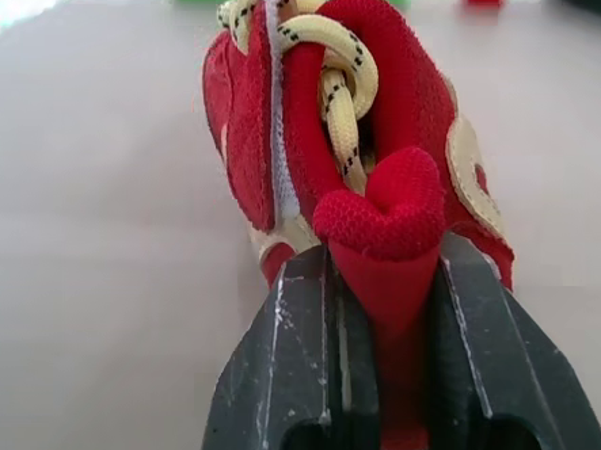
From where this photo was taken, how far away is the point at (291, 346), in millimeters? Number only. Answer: 62
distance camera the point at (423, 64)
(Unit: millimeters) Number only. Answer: 103
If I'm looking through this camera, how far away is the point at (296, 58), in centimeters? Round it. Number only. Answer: 10
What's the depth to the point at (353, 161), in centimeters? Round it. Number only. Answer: 9
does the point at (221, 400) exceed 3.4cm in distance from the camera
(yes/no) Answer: yes
